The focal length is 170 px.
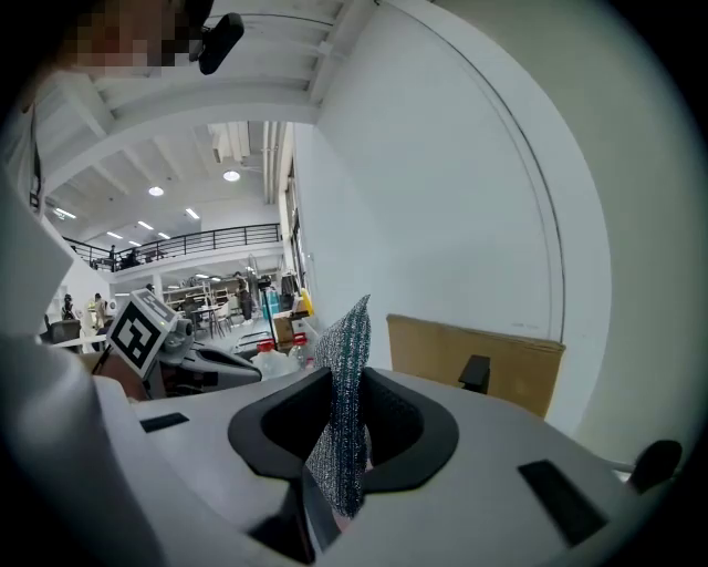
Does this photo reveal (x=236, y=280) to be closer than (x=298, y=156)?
No

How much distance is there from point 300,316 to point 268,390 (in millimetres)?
2251

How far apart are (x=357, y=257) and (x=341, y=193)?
17.99 inches

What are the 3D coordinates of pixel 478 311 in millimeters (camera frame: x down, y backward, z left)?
(73, -367, -322)

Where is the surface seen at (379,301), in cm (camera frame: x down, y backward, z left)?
(8.8, -78.6, -13.0)

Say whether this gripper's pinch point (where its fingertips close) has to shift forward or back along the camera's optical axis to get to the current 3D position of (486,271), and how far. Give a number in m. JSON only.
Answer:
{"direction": "forward", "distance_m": 0.238}

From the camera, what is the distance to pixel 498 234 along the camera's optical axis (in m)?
0.304

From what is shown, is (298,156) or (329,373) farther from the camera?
(298,156)

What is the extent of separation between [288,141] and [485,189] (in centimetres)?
461.4

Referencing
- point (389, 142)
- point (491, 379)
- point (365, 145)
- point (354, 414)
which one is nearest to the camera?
point (354, 414)

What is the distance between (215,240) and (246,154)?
297.8 centimetres

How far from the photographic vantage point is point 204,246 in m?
4.541

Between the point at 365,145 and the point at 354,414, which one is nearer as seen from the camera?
the point at 354,414

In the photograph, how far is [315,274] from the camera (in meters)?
1.849

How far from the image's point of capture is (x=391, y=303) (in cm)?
71.1

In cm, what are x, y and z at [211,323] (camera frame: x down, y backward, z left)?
(99.7, -333.4, 345.1)

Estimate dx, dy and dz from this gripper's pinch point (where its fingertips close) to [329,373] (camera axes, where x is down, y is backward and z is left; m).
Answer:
(0.002, 0.012, 0.007)

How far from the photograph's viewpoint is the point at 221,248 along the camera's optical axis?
15.754 feet

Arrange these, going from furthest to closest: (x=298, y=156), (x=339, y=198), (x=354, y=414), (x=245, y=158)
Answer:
1. (x=245, y=158)
2. (x=298, y=156)
3. (x=339, y=198)
4. (x=354, y=414)

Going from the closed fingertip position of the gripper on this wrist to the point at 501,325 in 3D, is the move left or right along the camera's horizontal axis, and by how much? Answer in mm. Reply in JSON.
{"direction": "right", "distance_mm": 358}

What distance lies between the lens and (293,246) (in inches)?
193.48

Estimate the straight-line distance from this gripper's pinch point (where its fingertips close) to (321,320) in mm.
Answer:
1859

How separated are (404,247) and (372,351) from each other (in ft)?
2.030

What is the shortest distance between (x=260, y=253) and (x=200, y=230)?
7.452ft

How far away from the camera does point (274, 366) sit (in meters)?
1.016

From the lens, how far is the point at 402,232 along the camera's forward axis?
1.942ft

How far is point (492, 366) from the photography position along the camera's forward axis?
1.018 ft
